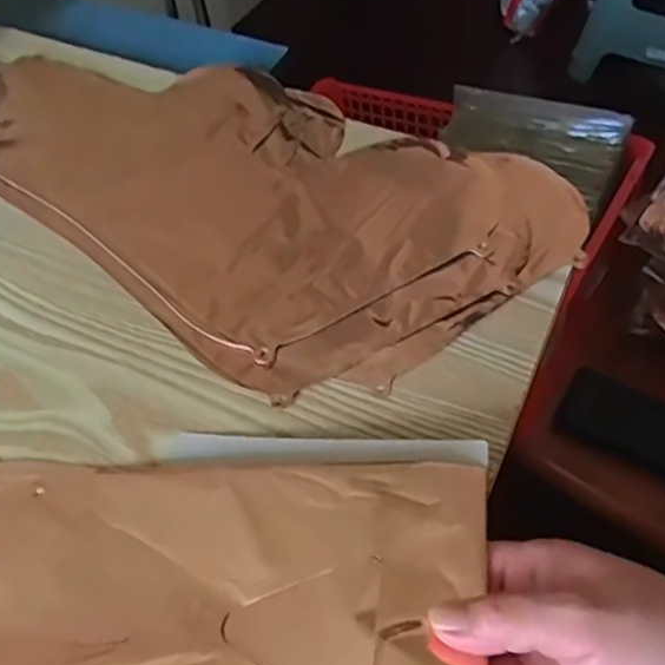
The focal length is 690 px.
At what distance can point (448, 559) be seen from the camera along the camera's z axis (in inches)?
11.52

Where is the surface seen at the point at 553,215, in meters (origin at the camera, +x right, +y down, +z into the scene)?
(0.143, -0.076, 0.450)

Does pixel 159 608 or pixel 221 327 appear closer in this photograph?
pixel 159 608

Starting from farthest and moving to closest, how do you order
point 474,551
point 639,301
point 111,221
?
point 639,301 > point 111,221 > point 474,551

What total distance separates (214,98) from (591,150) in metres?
0.45

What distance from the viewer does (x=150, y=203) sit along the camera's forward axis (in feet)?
1.57

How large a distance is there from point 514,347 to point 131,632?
0.25m

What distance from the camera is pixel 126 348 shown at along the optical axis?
409 millimetres

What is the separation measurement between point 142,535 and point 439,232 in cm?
25.3

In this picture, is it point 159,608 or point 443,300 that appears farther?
point 443,300

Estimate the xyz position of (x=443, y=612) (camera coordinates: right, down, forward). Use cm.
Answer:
(4.4, 10.9, 26.9)

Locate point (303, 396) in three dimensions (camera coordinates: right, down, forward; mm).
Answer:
(-16, 36, 383)

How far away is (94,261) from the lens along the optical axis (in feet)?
1.48

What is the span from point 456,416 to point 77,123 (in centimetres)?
37.0

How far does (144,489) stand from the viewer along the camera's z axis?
34.8 cm

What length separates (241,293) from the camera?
428mm

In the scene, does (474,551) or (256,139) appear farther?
(256,139)

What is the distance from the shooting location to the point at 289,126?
51.5 centimetres

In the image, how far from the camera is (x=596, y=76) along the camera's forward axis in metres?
1.76

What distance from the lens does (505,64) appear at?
204.4cm

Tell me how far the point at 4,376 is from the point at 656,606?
0.35 m

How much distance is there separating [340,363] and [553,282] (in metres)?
0.14

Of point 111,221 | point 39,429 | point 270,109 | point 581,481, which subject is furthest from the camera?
point 581,481
